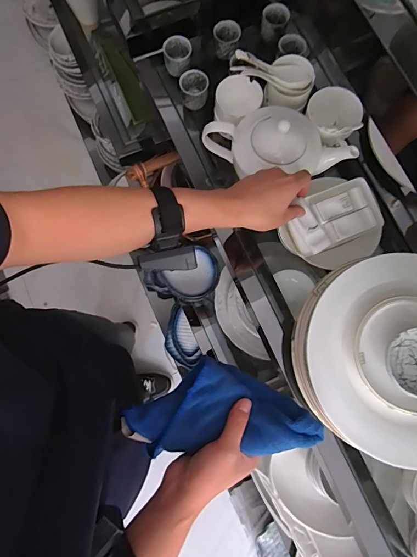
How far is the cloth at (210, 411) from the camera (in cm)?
44.0
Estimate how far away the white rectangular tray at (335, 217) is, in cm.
53.9
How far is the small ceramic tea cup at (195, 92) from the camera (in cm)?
61.4
